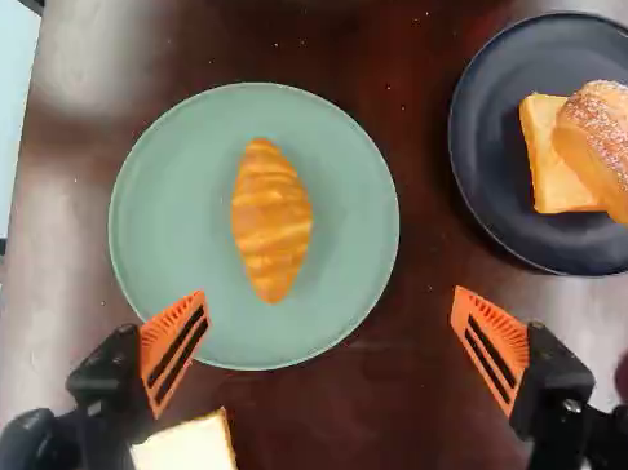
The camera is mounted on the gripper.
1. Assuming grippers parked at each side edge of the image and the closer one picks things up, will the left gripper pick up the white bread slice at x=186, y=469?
yes
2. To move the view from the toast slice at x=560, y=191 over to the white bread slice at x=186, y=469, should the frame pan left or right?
left
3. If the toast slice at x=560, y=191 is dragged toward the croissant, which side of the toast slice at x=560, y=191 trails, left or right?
right
